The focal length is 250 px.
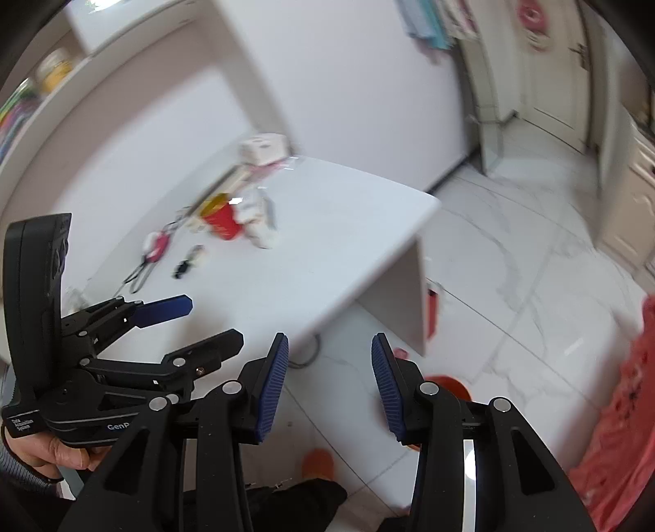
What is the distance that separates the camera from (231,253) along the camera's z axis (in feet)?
1.487

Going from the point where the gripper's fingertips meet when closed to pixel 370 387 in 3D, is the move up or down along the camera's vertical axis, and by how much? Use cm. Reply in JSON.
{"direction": "down", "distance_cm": 38.7}

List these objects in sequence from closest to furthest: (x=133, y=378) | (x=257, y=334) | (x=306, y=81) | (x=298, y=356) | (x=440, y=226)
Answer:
(x=133, y=378) → (x=257, y=334) → (x=306, y=81) → (x=298, y=356) → (x=440, y=226)

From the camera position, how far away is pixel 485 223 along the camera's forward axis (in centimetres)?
114.2

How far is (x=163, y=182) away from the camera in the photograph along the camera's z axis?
0.576 meters

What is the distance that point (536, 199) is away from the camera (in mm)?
1087

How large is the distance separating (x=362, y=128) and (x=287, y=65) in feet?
1.347

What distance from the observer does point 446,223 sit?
1.237 meters

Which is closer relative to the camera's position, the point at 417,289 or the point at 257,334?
the point at 257,334

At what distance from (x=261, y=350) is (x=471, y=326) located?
89.3 cm

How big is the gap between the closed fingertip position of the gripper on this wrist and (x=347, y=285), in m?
0.189

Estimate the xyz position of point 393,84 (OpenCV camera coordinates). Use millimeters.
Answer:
(294, -841, 833)

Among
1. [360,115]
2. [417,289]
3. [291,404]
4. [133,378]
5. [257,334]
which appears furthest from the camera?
[291,404]

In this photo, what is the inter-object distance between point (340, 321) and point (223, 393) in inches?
41.89

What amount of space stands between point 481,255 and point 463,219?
266 mm

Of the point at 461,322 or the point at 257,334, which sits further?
the point at 461,322

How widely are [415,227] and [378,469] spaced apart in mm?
834

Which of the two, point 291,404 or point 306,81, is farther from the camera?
point 291,404

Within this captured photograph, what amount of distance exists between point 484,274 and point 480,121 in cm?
93.7

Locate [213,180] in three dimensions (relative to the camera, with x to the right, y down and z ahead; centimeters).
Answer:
(-33.1, -28.6, 65.1)

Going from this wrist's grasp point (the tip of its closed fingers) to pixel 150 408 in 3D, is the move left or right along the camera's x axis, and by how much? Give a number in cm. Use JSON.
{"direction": "left", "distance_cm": 5.8}

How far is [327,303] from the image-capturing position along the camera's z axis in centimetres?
30.9

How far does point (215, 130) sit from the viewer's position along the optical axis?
1.934 feet

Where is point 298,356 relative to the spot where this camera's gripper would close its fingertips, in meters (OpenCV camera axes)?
(-0.123, 0.316, 0.954)

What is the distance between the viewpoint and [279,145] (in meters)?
0.573

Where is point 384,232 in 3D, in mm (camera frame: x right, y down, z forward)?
(82, -64, 346)

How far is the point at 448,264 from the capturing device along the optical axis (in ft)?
3.577
